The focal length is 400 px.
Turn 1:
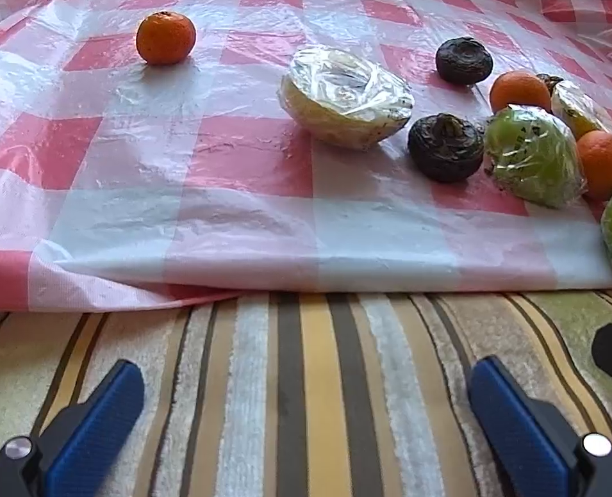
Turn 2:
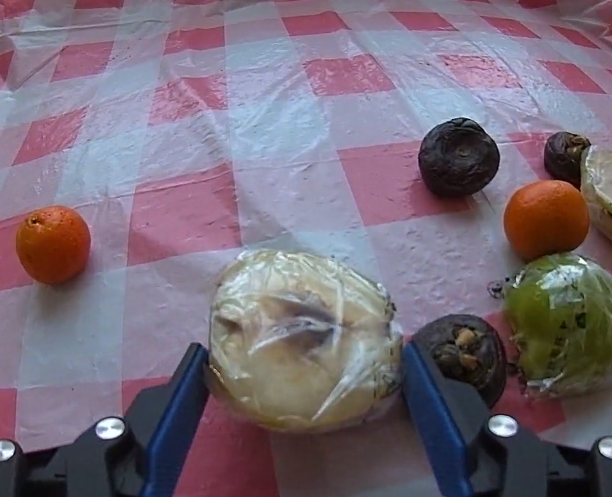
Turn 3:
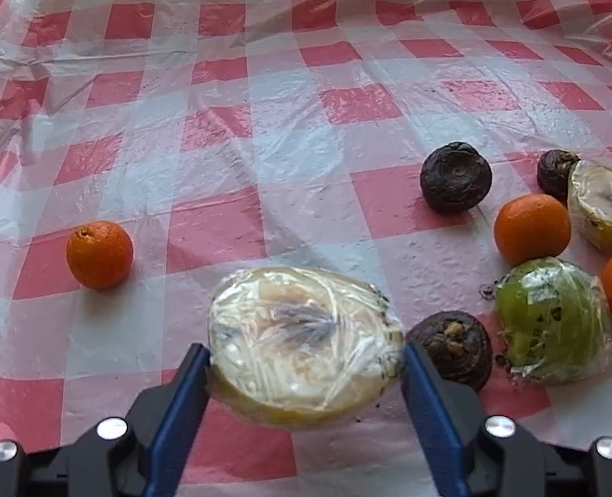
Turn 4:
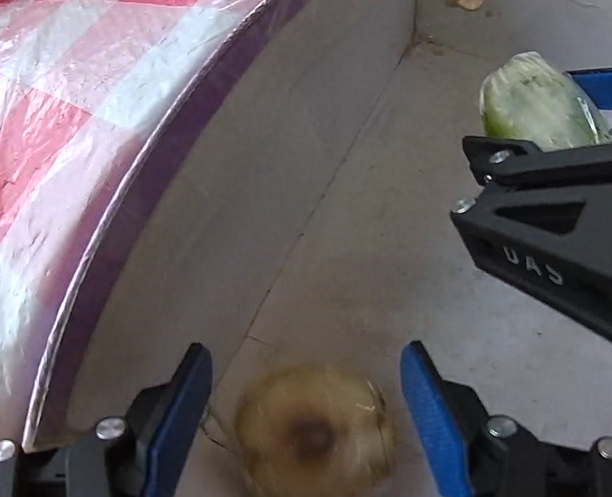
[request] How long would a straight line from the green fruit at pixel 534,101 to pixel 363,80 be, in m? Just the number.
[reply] 0.099
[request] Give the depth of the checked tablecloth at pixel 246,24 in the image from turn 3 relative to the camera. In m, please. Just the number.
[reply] 0.408
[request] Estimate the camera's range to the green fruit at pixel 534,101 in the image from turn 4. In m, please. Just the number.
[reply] 0.126
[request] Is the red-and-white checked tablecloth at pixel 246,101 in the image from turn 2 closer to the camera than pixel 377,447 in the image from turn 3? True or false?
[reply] False
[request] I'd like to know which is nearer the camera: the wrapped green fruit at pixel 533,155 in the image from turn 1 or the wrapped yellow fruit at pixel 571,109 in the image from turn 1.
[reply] wrapped green fruit
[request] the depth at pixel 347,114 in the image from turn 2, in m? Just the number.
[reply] 0.230
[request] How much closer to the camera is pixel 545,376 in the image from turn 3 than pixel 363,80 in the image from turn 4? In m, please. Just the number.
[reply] 0.064
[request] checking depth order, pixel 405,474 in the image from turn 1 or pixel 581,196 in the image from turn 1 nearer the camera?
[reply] pixel 405,474 in the image from turn 1
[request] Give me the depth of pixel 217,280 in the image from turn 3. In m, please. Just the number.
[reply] 0.197
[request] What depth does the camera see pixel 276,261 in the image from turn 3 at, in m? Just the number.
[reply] 0.201
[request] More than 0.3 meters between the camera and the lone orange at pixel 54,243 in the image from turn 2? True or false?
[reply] False
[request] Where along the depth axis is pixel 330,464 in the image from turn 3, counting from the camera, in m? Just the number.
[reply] 0.137
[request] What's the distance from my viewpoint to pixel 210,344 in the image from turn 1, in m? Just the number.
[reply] 0.120
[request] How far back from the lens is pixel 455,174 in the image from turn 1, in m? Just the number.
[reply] 0.175
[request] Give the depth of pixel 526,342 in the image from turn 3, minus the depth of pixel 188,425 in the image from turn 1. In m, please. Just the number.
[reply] 0.040
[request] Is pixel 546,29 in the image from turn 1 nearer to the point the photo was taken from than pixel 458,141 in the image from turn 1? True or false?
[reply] False
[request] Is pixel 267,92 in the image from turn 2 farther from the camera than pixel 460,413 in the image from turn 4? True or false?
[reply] True
